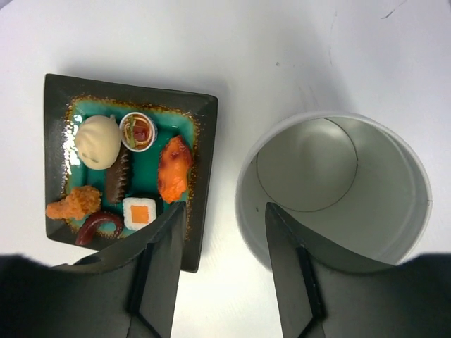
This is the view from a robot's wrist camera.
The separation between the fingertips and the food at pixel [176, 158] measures 16.0 centimetres.
